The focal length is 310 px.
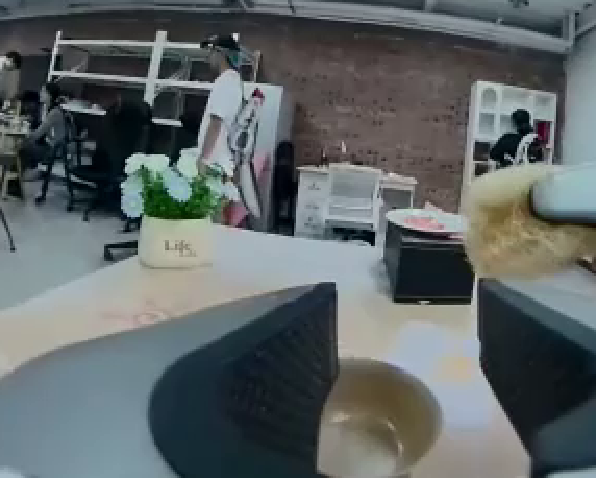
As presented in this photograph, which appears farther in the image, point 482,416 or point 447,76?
point 447,76

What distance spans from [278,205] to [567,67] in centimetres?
381.0

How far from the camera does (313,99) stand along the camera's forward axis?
3.371m

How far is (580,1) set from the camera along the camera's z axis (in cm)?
167.0

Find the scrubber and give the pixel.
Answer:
(515, 224)

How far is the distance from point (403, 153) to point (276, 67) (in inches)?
70.52

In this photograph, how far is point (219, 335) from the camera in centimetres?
7.4

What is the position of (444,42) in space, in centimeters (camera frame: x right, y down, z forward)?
(156.6, -218.9, 280.4)

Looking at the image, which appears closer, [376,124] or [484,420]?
[484,420]

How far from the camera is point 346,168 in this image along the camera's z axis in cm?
257.6

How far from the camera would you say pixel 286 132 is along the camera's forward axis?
335.1 centimetres

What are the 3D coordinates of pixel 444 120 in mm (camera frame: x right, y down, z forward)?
(1591, -1282, 3055)

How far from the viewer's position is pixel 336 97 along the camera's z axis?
3.305m

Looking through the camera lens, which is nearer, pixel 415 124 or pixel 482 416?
pixel 482 416

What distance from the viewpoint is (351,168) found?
2584 mm

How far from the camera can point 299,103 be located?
341.9 centimetres

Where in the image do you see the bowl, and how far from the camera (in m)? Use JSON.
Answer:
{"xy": [380, 420], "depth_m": 0.258}

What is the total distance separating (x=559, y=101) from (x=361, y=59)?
99.19 inches

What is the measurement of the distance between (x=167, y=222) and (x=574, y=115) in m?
3.922
